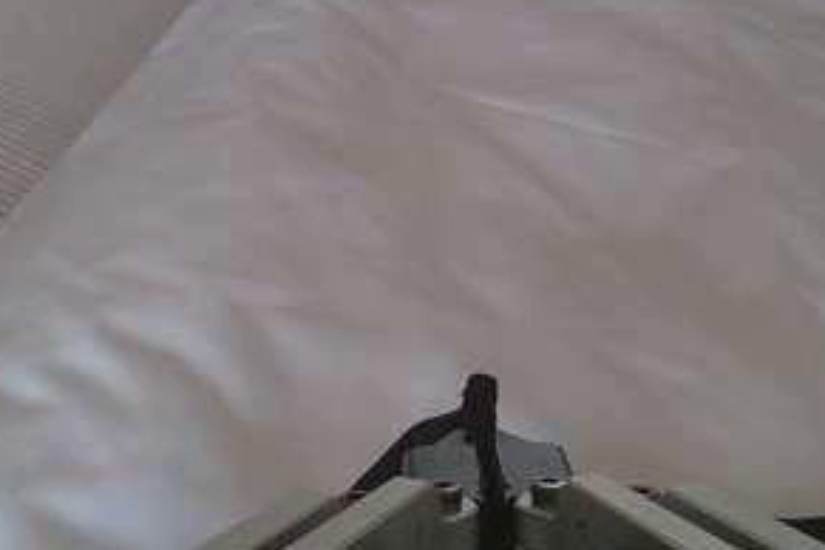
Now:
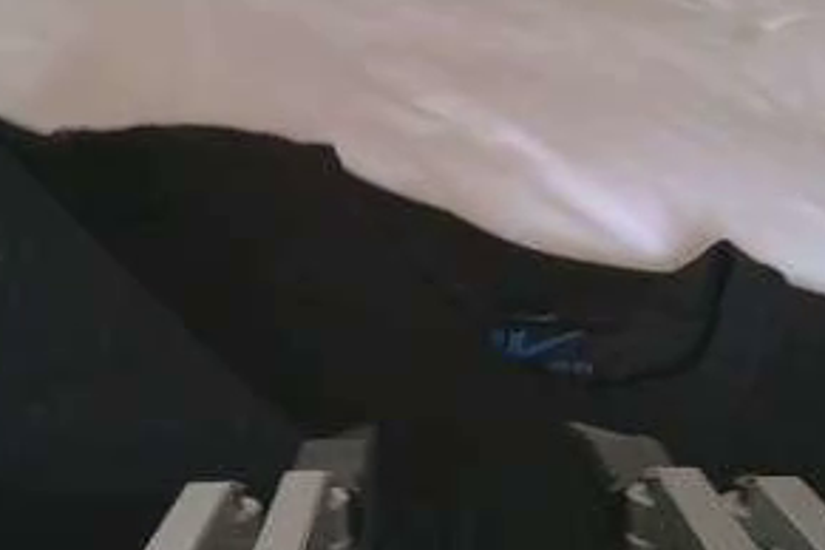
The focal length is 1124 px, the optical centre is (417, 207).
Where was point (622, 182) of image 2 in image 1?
out of view
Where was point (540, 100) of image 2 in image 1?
out of view
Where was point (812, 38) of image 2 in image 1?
out of view
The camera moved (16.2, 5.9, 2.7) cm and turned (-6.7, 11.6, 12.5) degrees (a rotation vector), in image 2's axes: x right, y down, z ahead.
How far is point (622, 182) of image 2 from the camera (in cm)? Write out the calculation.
In image 1: out of view, so can't triangulate
Estimated depth ≈ 48.7 cm
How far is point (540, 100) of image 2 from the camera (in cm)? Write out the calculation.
In image 1: out of view, so can't triangulate
Estimated depth ≈ 53.4 cm
